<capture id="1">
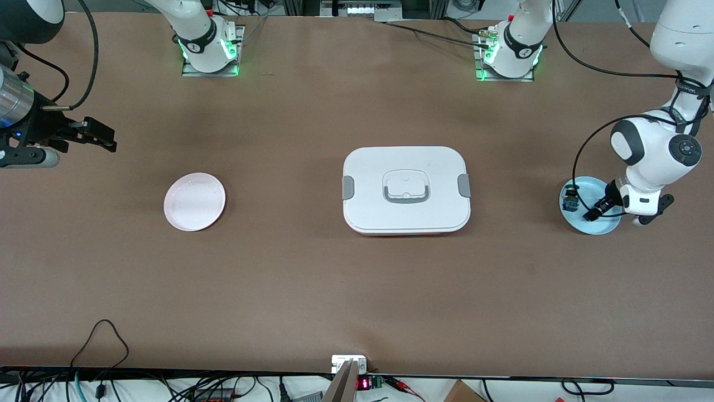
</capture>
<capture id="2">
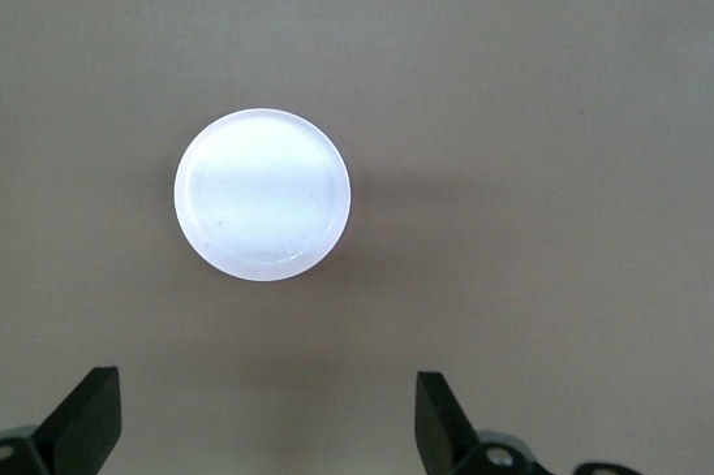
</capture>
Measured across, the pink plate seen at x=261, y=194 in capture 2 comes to 186 mm.
